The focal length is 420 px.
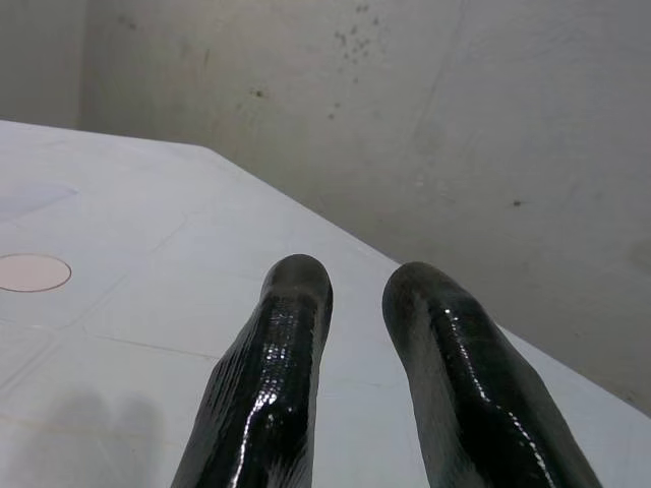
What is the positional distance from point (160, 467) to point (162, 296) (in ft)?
0.49

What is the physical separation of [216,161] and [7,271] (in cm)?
50.0

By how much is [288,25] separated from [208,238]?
573mm

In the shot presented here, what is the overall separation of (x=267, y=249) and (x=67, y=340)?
9.11 inches

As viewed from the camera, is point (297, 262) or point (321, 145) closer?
point (297, 262)

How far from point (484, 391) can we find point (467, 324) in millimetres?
13

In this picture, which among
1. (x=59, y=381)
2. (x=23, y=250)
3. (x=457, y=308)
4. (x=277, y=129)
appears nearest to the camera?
(x=457, y=308)

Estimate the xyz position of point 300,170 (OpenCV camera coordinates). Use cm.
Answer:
(-6.5, -14.6, 84.1)

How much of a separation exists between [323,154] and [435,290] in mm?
757

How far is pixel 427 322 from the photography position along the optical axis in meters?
0.08

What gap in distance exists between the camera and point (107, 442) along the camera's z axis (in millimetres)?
202

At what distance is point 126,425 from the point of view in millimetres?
213

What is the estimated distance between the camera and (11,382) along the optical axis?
8.48 inches

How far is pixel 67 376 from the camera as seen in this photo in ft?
0.75

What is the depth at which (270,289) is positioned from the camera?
0.08 meters

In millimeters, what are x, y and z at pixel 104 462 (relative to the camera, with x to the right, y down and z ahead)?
(-108, 104, 193)

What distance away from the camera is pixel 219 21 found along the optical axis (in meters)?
0.91

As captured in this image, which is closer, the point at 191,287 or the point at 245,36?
the point at 191,287

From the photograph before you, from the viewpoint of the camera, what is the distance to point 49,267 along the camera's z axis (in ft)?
1.02

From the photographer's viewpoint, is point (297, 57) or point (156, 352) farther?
point (297, 57)

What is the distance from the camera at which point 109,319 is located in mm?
281

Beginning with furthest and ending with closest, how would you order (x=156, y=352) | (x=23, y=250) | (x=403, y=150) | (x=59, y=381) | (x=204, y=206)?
1. (x=403, y=150)
2. (x=204, y=206)
3. (x=23, y=250)
4. (x=156, y=352)
5. (x=59, y=381)

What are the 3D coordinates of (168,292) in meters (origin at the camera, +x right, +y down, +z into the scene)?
(-0.132, 0.040, 0.331)
